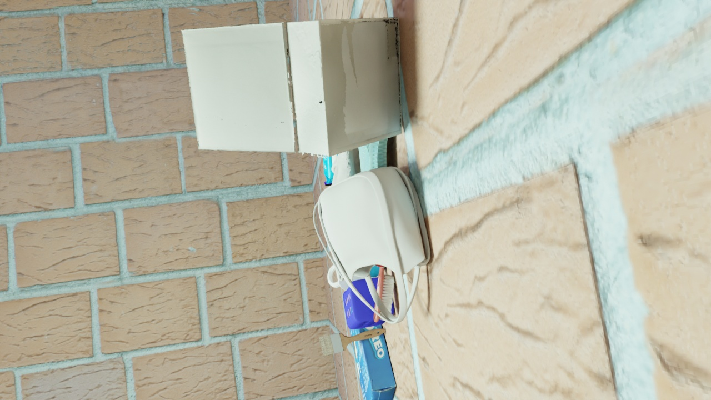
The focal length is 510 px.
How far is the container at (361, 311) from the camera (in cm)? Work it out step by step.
Edges: (344, 313), (393, 304)
Real size across the view ≈ 10.0 cm
Apparent size = √((393 - 344)² + (313 - 304)²) = 50 px
Depth = focal length × real size / apparent size = 510 × 10.0 / 50 = 102.0 cm
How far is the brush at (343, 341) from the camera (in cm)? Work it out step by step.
Edges: (320, 345), (385, 332)
Real size across the view ≈ 14.2 cm
Apparent size = √((385 - 320)² + (345 - 332)²) = 66 px
Depth = focal length × real size / apparent size = 510 × 14.2 / 66 = 109.7 cm
